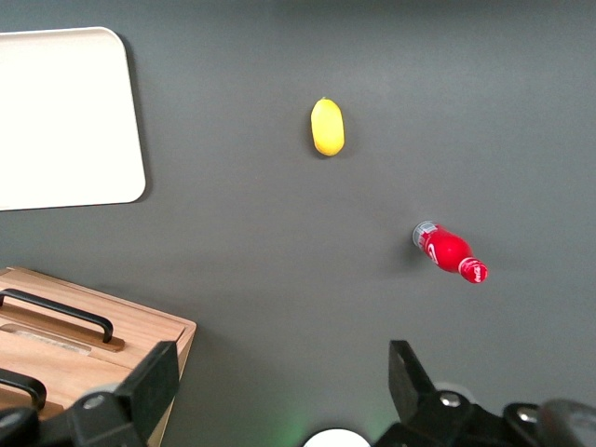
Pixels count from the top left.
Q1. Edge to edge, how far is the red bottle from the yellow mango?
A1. ~18.0 cm

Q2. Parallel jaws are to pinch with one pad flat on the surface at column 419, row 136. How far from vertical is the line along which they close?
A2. ~0 degrees

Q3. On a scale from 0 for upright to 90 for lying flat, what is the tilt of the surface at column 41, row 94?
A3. ~90 degrees

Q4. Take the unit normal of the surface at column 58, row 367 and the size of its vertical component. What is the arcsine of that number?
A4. ~2 degrees

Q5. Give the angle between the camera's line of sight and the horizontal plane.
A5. ~78 degrees

